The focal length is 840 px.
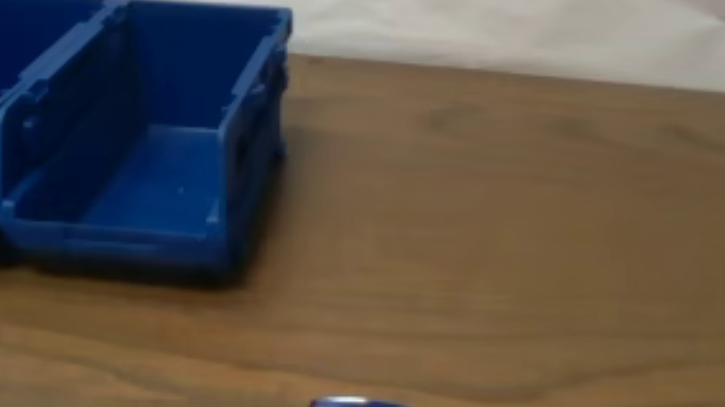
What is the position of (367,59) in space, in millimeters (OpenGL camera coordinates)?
(5, 108, -621)

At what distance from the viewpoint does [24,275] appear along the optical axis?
0.39 m

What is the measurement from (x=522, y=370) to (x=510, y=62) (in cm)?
31.2

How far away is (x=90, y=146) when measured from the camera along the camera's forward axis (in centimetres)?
43.4

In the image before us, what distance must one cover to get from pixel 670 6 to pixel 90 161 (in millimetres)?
397

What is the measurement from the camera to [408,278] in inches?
15.91

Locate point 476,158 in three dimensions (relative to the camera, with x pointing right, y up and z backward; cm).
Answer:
(7.0, 2.7, -50.3)

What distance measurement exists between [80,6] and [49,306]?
0.19 m

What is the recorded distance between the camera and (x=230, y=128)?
35.7 cm

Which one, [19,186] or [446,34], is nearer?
[19,186]

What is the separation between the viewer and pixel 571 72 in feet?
1.99

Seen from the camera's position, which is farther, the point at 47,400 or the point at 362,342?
the point at 362,342

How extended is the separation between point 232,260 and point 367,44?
284 mm

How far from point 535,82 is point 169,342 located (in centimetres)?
35.0

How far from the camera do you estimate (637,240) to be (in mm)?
438

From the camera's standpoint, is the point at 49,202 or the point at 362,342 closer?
the point at 362,342

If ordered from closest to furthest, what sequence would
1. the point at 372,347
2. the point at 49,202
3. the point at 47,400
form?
1. the point at 47,400
2. the point at 372,347
3. the point at 49,202

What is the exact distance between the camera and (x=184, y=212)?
0.44 meters

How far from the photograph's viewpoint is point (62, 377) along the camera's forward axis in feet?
1.12

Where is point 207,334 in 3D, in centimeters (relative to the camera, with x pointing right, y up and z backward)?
(-6.6, -5.6, -36.7)

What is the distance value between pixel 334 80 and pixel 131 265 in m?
0.25

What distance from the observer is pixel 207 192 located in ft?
1.49

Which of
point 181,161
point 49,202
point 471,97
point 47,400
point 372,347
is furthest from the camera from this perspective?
point 471,97
